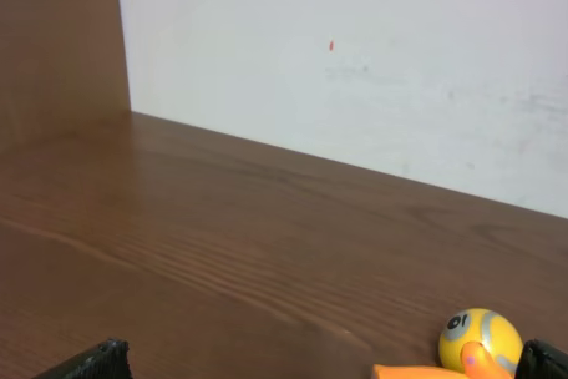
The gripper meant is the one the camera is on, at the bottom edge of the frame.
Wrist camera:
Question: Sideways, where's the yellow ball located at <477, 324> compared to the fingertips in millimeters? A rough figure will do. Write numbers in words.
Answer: right one hundred twelve millimetres

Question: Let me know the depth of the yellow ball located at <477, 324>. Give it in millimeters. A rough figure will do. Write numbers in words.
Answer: two hundred eighty-two millimetres

